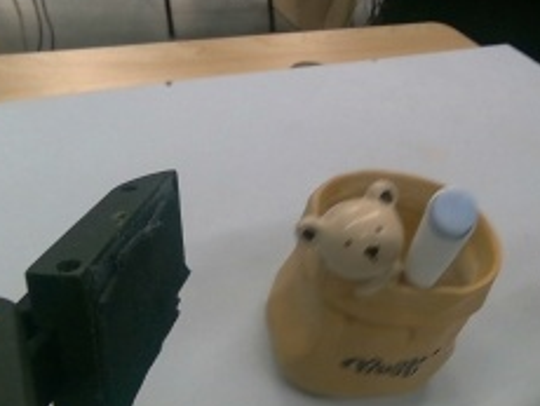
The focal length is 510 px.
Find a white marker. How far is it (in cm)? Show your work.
Location: (444, 231)
Edges: (419, 228), (459, 248)
Size in pixels = sqrt((459 - 419)^2 + (248 - 228)^2) = 45 px
Actual size ≈ 1.1 cm
Depth = focal length * actual size / size in pixels = 510 * 1.1 / 45 = 12.5 cm
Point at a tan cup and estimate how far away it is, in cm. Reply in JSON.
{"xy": [360, 346], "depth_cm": 19.2}
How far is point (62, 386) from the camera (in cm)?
7.1
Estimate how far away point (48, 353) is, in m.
0.067
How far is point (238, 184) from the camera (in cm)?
31.6
